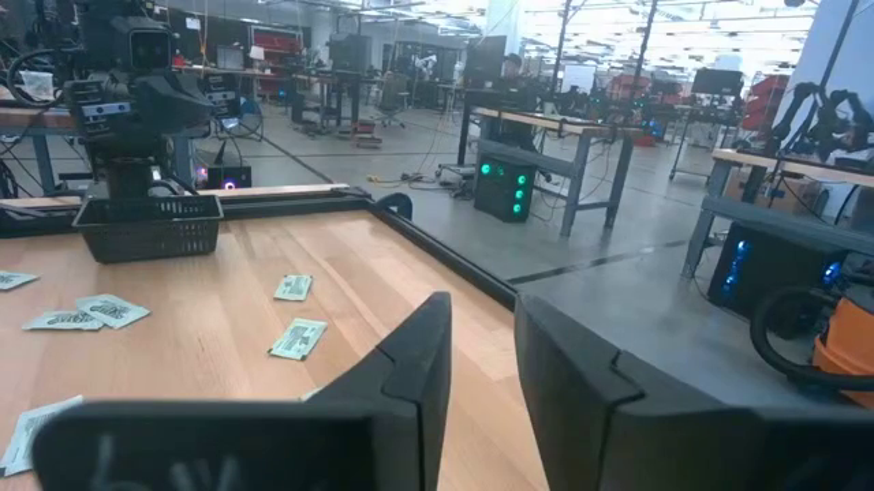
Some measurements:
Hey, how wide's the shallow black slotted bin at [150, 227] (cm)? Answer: 7.5 cm.
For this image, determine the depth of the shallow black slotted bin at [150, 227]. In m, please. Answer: 0.524 m.
